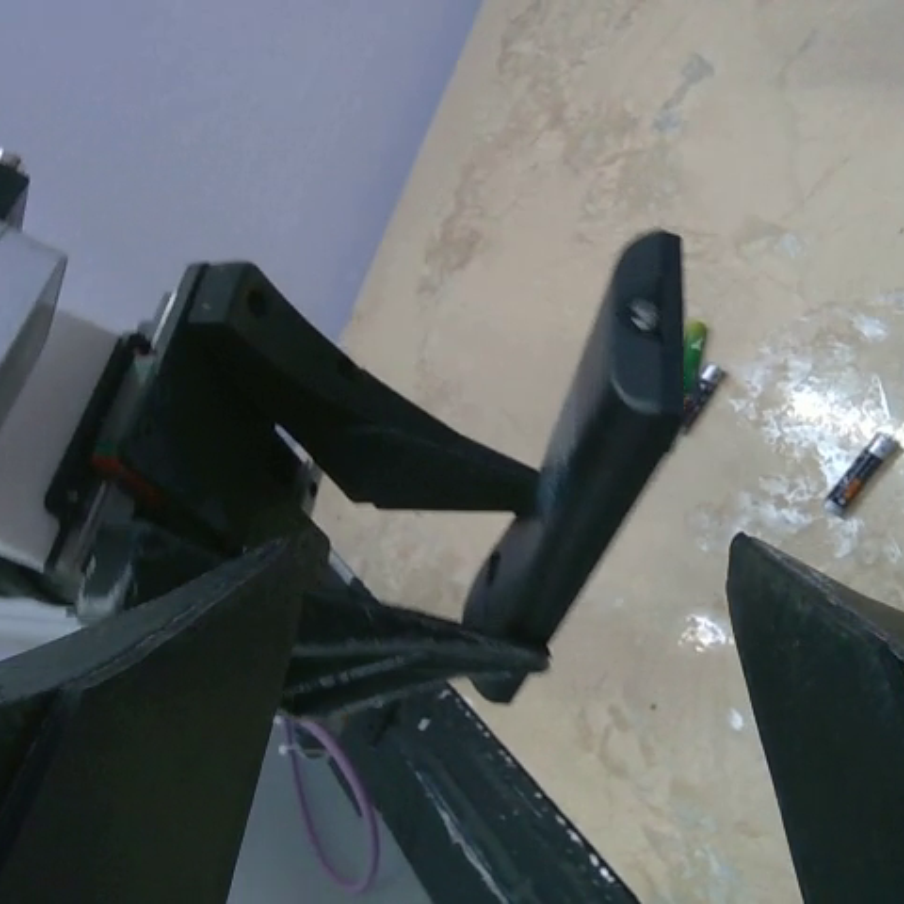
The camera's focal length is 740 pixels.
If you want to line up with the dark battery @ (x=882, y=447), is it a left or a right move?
Right
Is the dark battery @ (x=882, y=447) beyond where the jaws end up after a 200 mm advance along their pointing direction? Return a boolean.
False
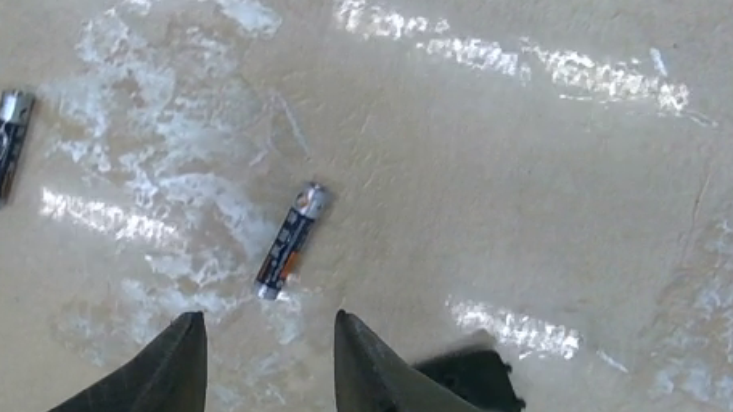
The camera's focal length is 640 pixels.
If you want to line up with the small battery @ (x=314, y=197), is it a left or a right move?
Right
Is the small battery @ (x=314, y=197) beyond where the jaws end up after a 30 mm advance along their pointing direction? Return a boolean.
True
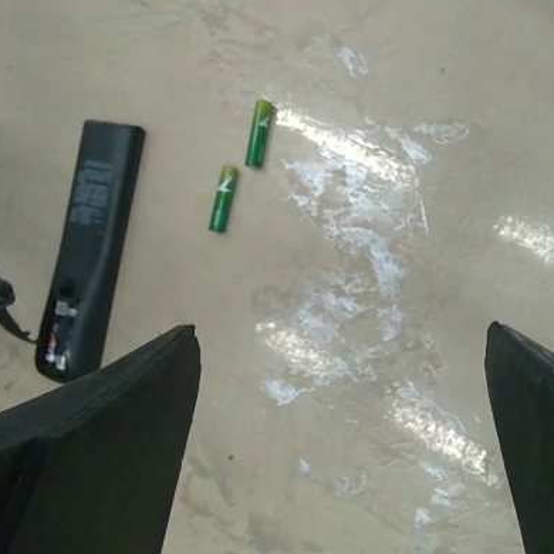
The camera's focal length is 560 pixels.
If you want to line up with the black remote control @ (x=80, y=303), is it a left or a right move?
Left
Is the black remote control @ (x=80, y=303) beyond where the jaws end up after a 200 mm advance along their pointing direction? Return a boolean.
False
